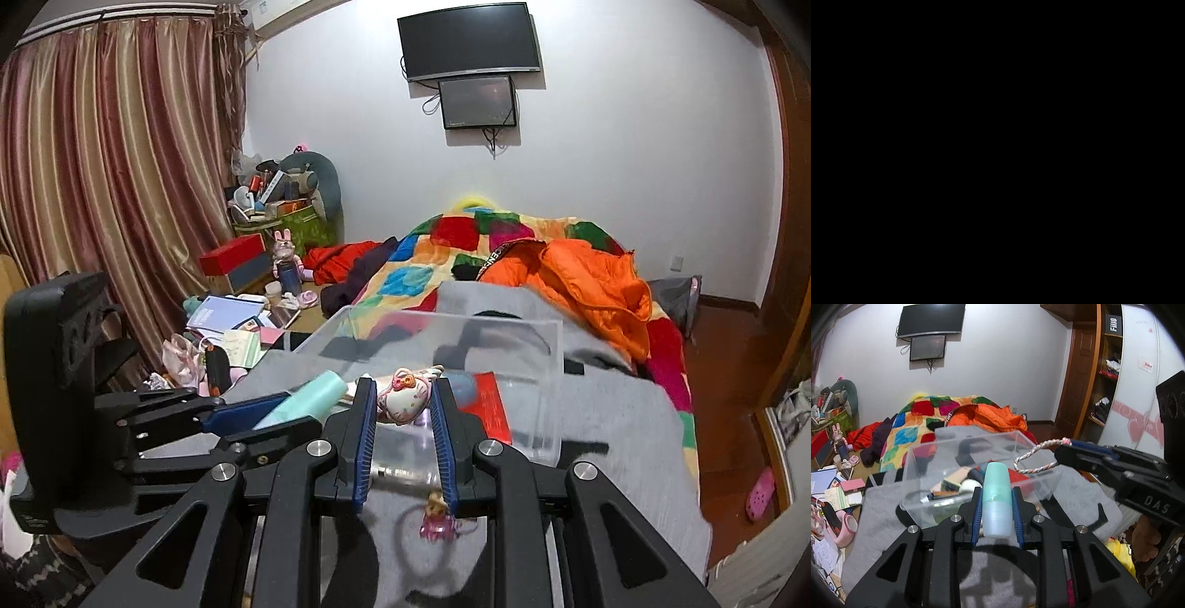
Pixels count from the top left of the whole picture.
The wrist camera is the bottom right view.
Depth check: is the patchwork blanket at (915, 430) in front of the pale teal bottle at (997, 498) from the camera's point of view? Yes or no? No
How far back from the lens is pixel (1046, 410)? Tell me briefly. Depth: 235.3 centimeters.
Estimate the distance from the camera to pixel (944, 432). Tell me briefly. Close to 46.2 centimeters.
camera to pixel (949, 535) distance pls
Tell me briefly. Close to 6.3 centimeters.
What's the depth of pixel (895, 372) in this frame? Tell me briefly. Close to 110.5 centimeters.
